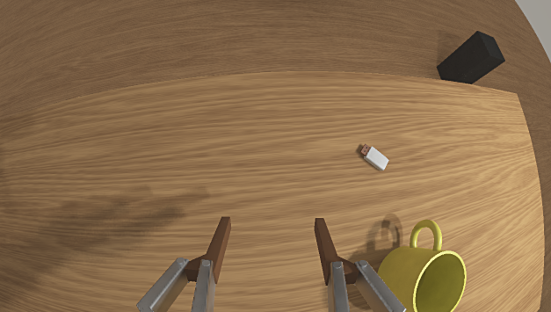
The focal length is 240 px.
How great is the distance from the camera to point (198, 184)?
285mm

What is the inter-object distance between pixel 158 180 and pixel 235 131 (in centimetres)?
11.5

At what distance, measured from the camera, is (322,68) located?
117.5 cm

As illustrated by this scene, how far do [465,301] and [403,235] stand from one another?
20.1cm

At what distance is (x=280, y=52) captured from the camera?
1.174 m

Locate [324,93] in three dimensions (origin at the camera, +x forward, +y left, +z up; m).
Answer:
(0.332, -0.069, 0.088)

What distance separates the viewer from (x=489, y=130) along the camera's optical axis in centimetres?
36.2

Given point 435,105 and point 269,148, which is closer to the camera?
point 269,148

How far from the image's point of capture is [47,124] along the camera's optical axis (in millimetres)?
277

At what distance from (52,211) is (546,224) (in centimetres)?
293.9

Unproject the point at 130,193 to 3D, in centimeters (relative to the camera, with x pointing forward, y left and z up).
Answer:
(27.2, 18.5, -4.7)

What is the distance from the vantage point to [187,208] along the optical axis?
0.906ft

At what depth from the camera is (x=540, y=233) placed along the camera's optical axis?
1.066 ft

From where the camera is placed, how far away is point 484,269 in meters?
0.292

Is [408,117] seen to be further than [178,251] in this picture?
Yes

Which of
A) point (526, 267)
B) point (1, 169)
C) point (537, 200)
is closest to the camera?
point (1, 169)

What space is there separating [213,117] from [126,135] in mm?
124

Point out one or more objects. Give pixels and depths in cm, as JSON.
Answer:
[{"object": "plug", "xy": [374, 157], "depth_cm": 30.6}, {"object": "mug", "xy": [433, 282], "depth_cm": 25.5}]
